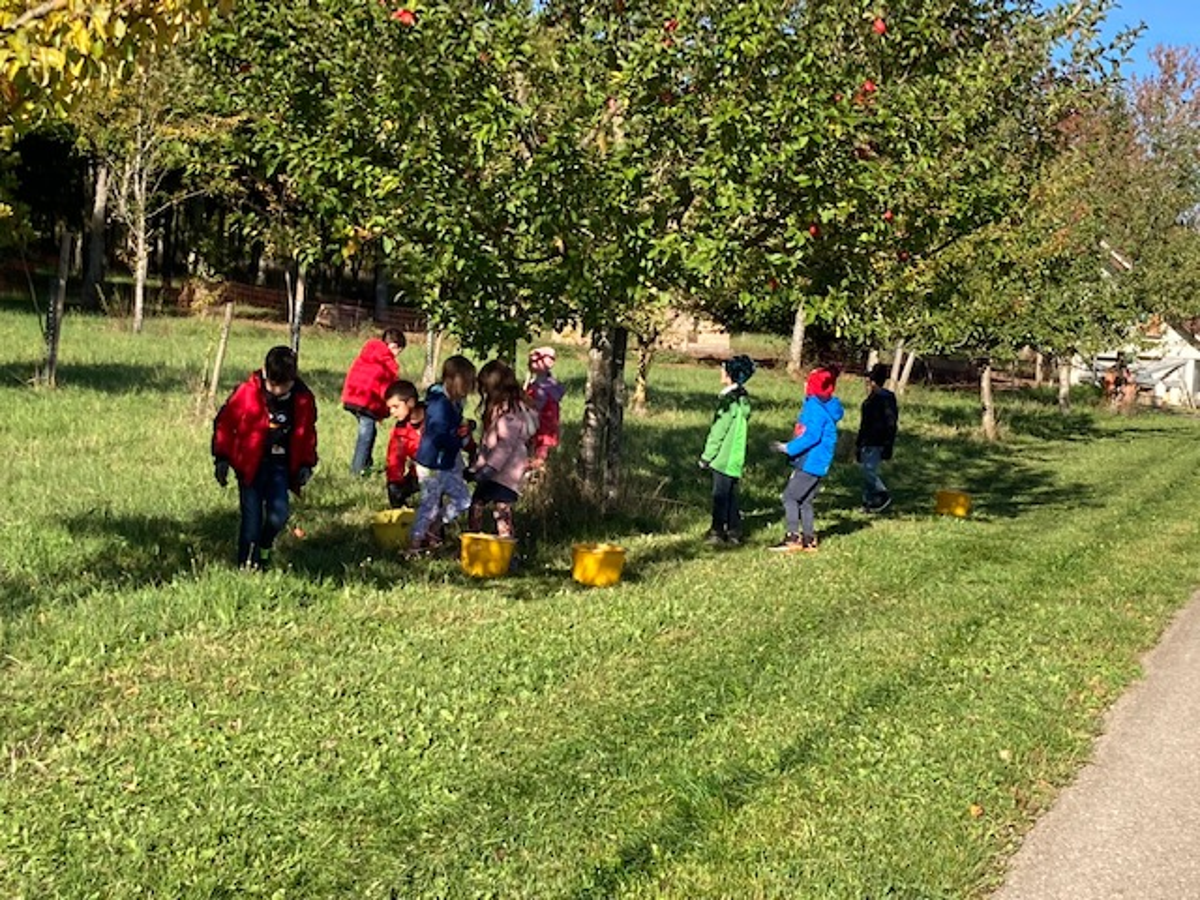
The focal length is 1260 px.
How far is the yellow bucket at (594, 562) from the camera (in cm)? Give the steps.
Opposite edges: (572, 565), (624, 565)
True size ≈ 36.0 cm
Size in the image = 624 − 572 = 52 px
Depth = focal length × true size ÷ size in the image = 1260 × 36.0 ÷ 52 = 872.3 cm
